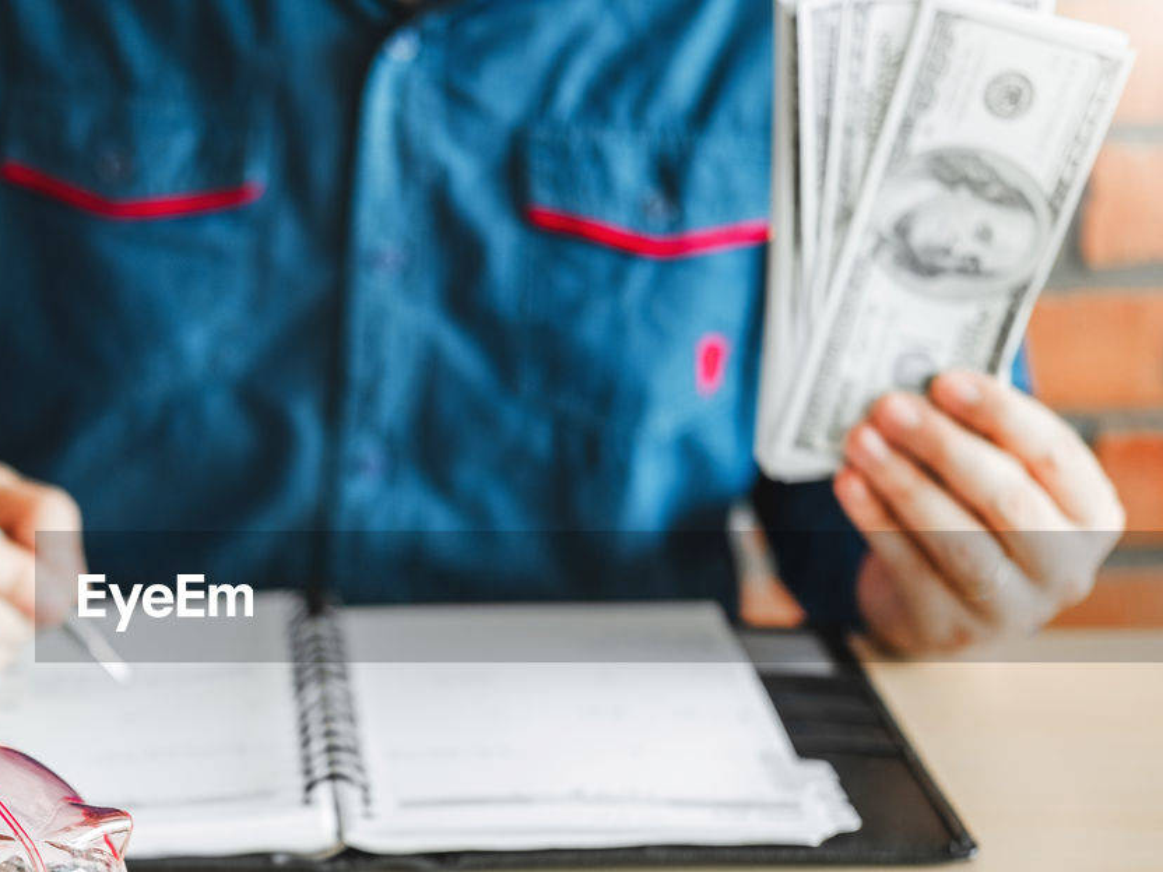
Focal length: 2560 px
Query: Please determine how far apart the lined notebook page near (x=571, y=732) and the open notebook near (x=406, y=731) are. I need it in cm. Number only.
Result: 5.9
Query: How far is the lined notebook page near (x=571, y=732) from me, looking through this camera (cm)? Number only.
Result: 92.6
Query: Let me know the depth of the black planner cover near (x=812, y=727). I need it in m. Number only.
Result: 0.940
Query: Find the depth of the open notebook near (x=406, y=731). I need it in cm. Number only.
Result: 92.9
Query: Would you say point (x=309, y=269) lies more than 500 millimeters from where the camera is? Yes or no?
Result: Yes.
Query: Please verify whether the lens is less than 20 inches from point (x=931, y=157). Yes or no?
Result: No.
